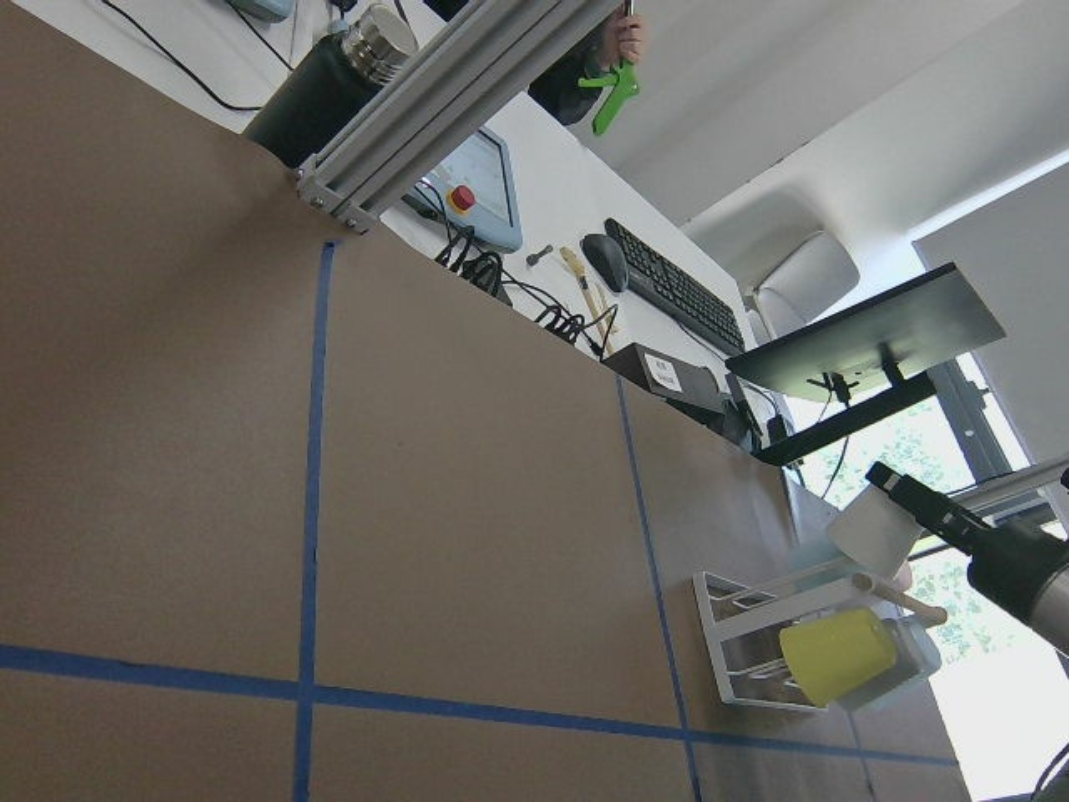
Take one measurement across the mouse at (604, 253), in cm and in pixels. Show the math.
Actual span ~ 10.1 cm
Opposite edges: (590, 234), (627, 284)
Apparent span = sqrt((627 - 590)**2 + (284 - 234)**2) = 62 px
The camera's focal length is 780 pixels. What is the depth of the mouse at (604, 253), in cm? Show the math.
Depth = focal length * actual span / apparent span = 780 * 10.1 / 62 = 127.1 cm
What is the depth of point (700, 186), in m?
2.474
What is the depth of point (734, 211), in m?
2.453
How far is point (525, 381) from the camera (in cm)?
75.0
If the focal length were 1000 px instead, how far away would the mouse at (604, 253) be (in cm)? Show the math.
Depth = focal length * actual span / apparent span = 1000 * 10.1 / 62 = 162.9 cm
